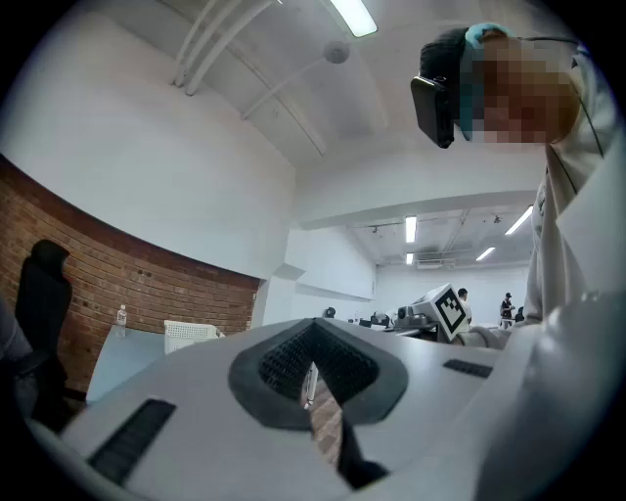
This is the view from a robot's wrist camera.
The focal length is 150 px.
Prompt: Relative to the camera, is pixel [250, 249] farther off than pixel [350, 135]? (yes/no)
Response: No

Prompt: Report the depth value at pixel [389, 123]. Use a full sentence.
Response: Pixel [389, 123] has a depth from the camera of 1.43 m.

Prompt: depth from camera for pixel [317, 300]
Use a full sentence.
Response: In camera coordinates, pixel [317, 300] has a depth of 2.75 m.

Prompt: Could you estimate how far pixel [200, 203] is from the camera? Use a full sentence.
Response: The image puts pixel [200, 203] at a depth of 1.06 m.

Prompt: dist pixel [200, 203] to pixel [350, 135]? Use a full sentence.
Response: The vector from pixel [200, 203] to pixel [350, 135] has a length of 2.02 m.

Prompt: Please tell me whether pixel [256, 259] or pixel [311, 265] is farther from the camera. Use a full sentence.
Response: Of pixel [256, 259] and pixel [311, 265], the one sitting further away is pixel [311, 265].

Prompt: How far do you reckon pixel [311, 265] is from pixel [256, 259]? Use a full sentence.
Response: The straight-line distance between pixel [311, 265] and pixel [256, 259] is 1.04 m.

